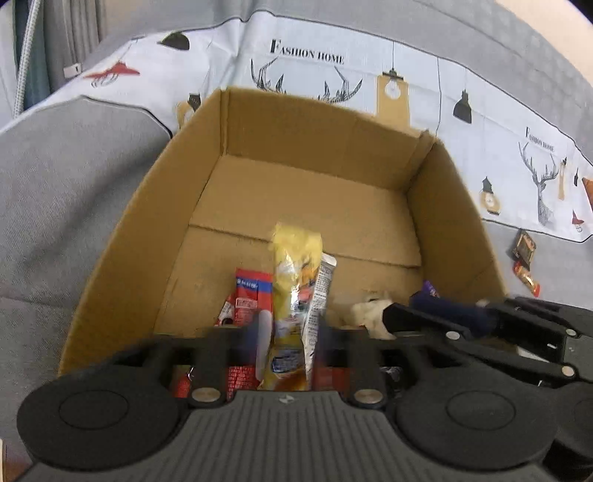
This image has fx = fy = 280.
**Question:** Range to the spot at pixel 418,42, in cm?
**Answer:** 37.0

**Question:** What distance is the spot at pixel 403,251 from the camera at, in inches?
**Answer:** 12.1

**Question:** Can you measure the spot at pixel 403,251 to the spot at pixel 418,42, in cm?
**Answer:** 41.3

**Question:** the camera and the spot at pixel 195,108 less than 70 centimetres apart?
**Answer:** Yep.

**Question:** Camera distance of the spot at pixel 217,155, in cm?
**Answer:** 32.7

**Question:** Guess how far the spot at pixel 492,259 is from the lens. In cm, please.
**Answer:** 19.3

